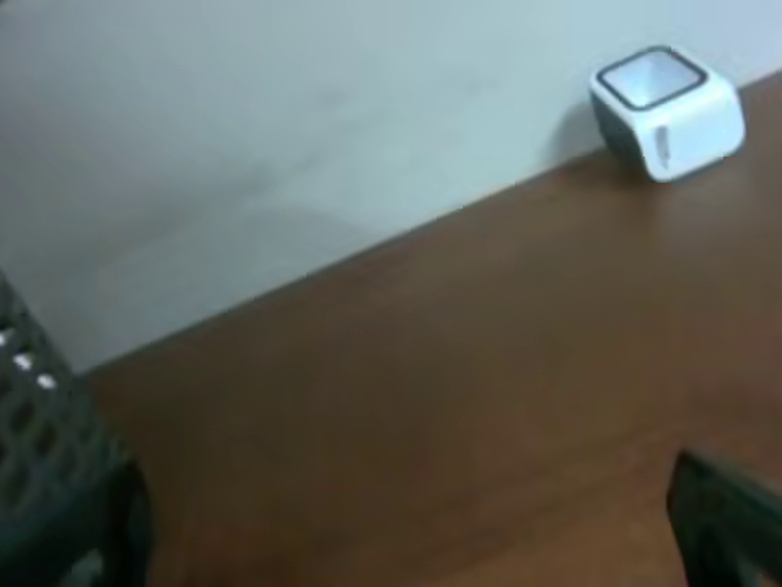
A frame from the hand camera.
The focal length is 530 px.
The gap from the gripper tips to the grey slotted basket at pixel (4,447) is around 0.339 m.
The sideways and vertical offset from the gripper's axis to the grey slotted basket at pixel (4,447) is 0.249 m to the left and 0.151 m down.
